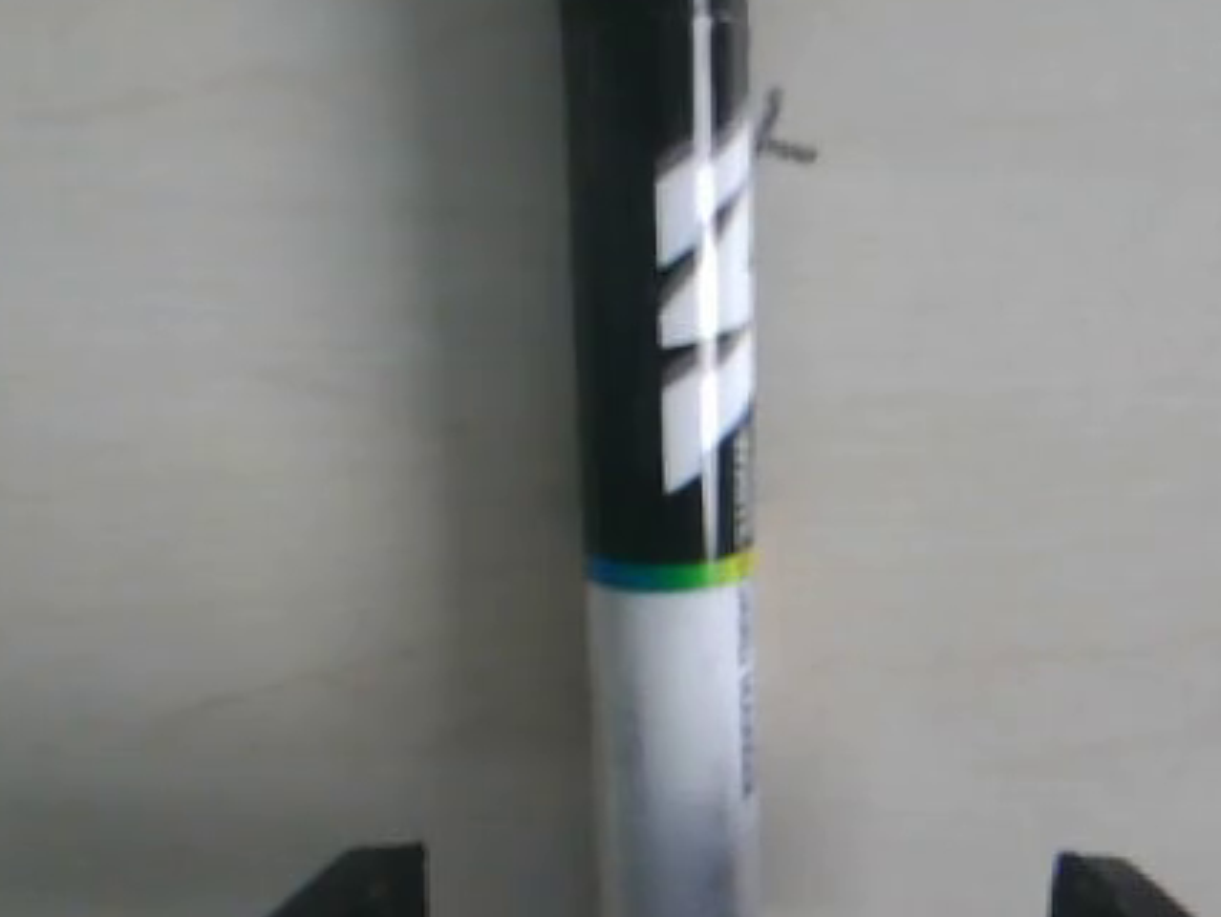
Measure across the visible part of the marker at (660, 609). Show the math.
Physical span ≈ 1.4 cm
Edges: (587, 613), (751, 606)
Span in the image = sqrt((751 - 587)^2 + (613 - 606)^2) = 164 px
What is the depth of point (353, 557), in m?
0.13
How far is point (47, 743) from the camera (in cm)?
13.3
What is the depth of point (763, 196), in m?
0.12
